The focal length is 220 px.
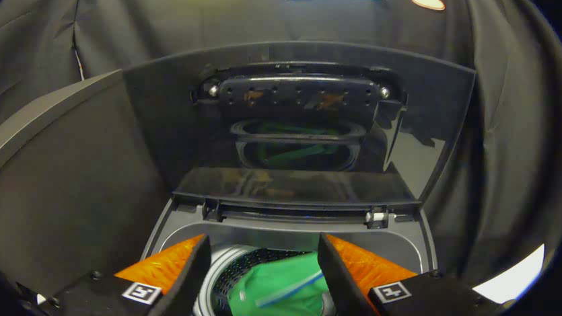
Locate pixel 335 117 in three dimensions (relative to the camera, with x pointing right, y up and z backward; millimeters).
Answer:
(49, 42, -191)

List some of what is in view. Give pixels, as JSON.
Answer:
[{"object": "top-loading washing machine", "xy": [405, 238]}, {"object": "green garment", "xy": [278, 303]}, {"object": "dark curved panel", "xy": [54, 191]}]

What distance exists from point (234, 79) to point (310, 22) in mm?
580

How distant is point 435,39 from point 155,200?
0.98m

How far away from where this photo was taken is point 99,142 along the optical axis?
7.50 inches

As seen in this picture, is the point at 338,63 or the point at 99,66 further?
the point at 99,66

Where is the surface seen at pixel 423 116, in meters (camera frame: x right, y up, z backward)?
(0.141, 0.045, -0.180)

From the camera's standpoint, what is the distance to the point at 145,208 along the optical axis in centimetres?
26.9

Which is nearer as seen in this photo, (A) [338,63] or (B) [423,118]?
(A) [338,63]

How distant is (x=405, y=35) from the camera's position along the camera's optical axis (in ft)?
1.78

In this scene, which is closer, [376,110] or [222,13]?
[376,110]

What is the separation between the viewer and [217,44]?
25.18 inches

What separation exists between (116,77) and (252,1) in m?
0.60

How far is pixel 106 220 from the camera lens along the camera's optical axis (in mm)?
196

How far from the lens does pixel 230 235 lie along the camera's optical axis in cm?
27.2

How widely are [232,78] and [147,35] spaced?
2.525 feet

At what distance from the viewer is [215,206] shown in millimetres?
295

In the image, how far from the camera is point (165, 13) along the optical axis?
552 millimetres
